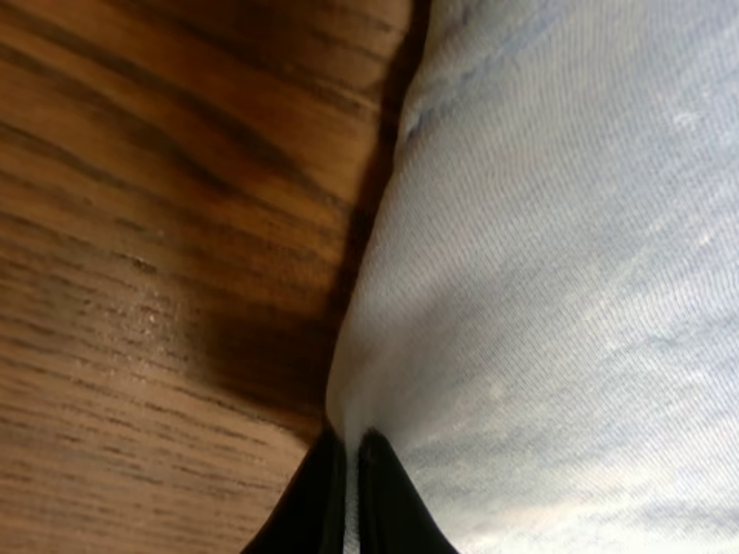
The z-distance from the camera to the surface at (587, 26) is 6.6 cm.
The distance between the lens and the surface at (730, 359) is 9.3 cm.
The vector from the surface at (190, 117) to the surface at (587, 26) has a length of 5.5 cm.
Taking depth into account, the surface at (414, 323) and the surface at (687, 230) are 4.5 cm apart.
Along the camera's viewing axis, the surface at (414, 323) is 8.1 cm out.
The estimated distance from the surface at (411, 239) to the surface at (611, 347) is 4.3 cm.
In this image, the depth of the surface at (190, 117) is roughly 6.9 cm.
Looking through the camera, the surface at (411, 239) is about 7.4 cm away.
